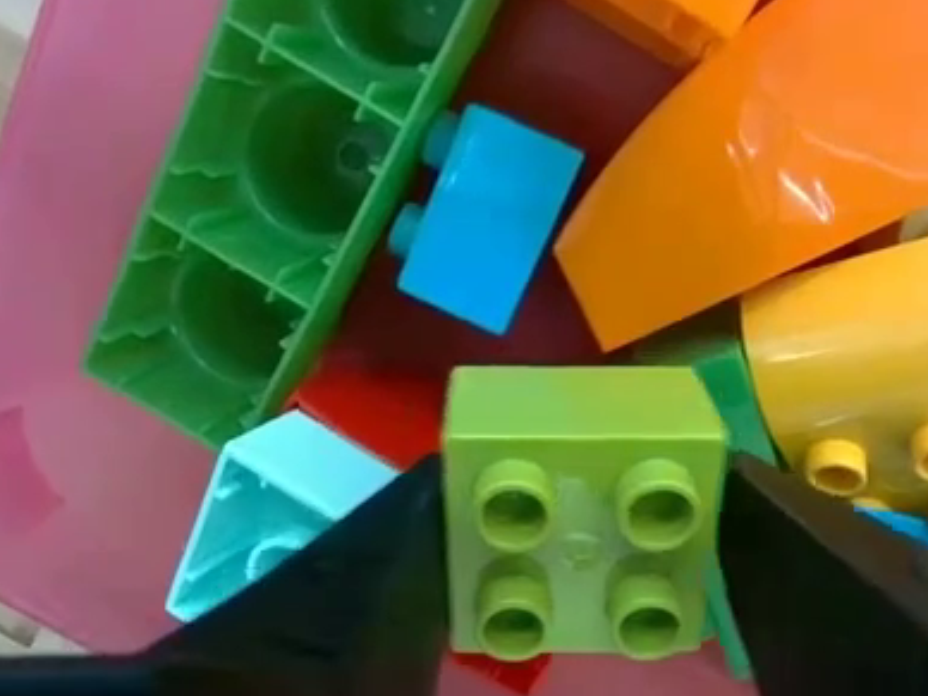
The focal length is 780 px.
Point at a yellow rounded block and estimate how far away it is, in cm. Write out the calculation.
Position in the image: (881, 407)
Edges: (838, 263), (913, 513)
Size in the image = √((913 - 838)² + (513 - 263)²) = 261 px
True size ≈ 4.2 cm
Depth = focal length · true size / size in the image = 780 · 4.2 / 261 = 12.6 cm
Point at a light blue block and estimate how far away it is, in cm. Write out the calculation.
Position in the image: (472, 240)
Edges: (436, 308), (518, 122)
Size in the image = √((518 - 436)² + (308 - 122)²) = 203 px
True size ≈ 3.2 cm
Depth = focal length · true size / size in the image = 780 · 3.2 / 203 = 12.3 cm
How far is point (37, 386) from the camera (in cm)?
17.8
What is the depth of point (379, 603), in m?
0.068
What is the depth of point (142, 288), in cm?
12.9
